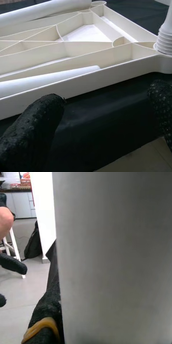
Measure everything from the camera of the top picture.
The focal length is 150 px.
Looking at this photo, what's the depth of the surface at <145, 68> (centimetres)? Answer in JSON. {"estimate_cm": 19}
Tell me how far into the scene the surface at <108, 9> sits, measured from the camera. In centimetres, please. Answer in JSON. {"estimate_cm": 39}
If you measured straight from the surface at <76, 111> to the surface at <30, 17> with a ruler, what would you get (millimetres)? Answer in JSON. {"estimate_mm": 293}
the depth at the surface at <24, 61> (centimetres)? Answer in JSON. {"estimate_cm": 25}
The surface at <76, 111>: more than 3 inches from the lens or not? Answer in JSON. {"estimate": true}
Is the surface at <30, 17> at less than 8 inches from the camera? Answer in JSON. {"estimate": false}
